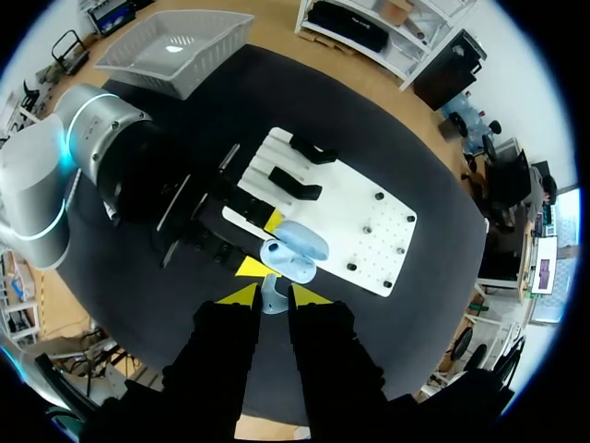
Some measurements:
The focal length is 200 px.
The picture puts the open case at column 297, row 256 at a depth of 15.5 centimeters.
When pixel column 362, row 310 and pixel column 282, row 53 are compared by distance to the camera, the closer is pixel column 362, row 310.
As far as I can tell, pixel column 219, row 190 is 16.0 centimeters from the camera.
